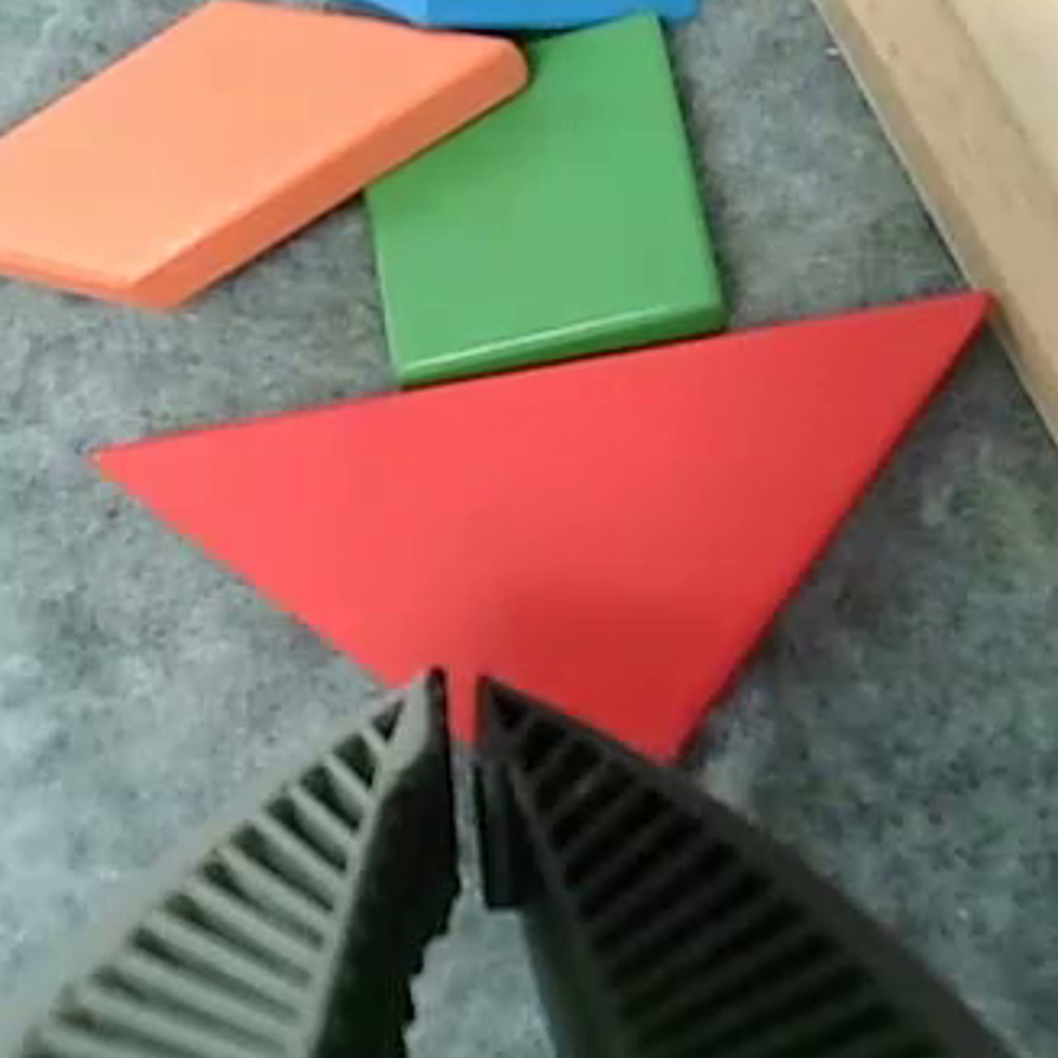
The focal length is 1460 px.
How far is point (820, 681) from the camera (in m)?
0.153
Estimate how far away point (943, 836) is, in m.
0.148
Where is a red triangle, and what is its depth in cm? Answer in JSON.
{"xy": [577, 532], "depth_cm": 15.0}
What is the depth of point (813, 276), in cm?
16.4
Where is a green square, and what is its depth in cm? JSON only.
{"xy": [541, 241], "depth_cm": 16.0}
